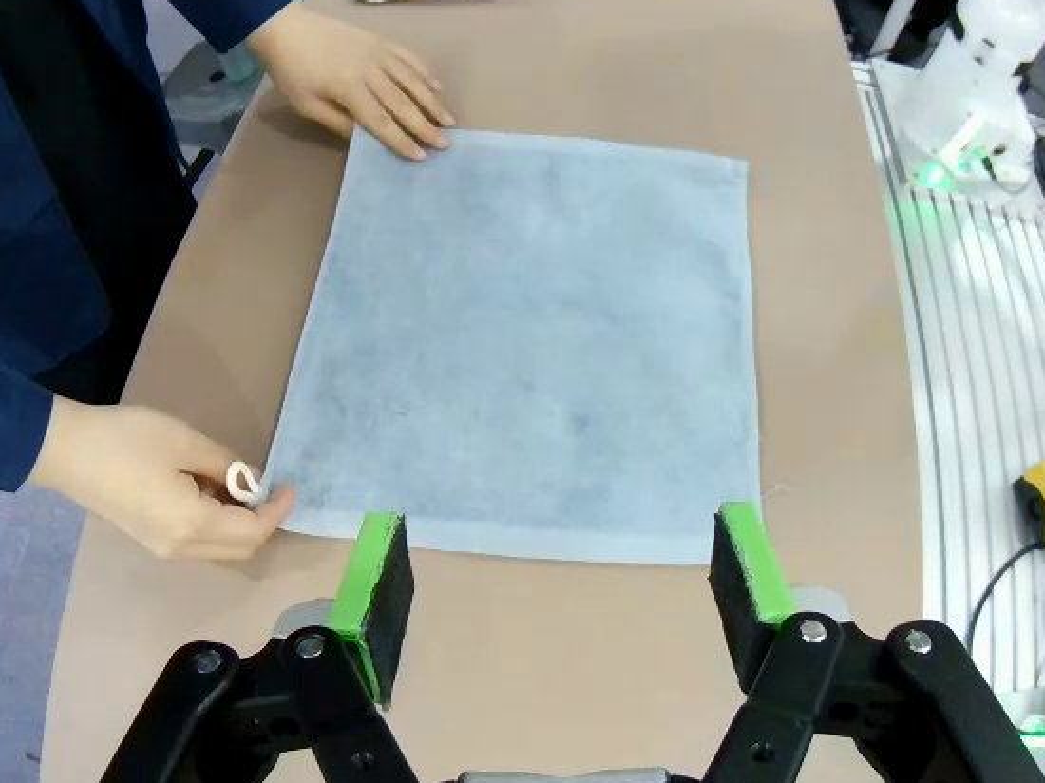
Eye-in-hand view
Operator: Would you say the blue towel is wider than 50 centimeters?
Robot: No
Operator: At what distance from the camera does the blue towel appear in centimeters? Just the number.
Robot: 47.7
